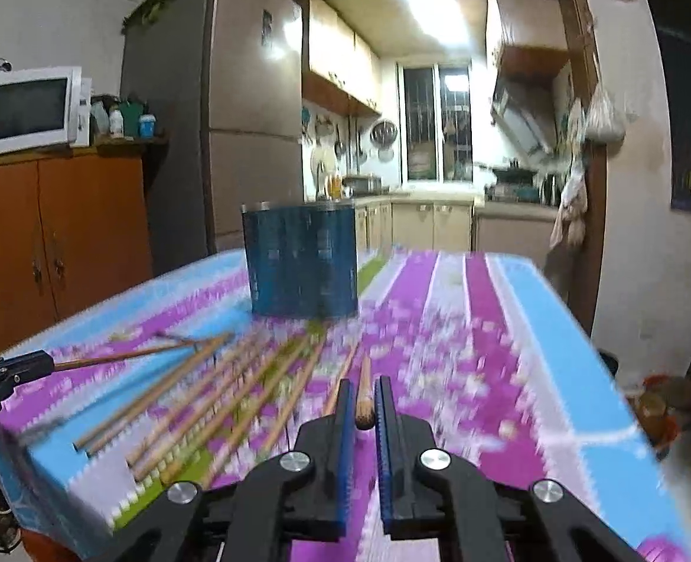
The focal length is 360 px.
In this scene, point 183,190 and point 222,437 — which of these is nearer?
point 222,437

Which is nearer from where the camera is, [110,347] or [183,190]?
[110,347]

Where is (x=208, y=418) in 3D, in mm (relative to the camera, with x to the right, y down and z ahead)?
(-107, 103, 250)

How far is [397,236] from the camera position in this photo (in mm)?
3296

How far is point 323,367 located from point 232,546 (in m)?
0.286

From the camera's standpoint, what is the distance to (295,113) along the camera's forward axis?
4.641 ft

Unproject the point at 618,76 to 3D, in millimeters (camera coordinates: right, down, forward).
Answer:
(1127, -899, 1022)

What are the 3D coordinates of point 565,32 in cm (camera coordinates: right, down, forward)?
(106.8, -127.7, 124.5)

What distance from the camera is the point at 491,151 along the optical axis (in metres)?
3.215

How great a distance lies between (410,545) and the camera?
14.0cm

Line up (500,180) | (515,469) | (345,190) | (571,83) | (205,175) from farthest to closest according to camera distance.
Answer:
1. (345,190)
2. (500,180)
3. (571,83)
4. (205,175)
5. (515,469)

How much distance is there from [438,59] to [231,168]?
10.218 ft

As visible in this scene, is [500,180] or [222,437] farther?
[500,180]

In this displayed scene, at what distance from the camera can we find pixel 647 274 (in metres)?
1.179

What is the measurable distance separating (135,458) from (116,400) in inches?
3.89

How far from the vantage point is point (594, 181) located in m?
1.220

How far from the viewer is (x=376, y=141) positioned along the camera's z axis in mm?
3542

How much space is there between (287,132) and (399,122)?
2479mm

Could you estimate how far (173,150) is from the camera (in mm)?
1095

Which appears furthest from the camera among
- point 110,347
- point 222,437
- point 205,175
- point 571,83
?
point 571,83

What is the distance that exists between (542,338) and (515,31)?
5.844 ft

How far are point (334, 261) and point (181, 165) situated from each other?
0.941 m

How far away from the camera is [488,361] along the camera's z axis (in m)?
0.316
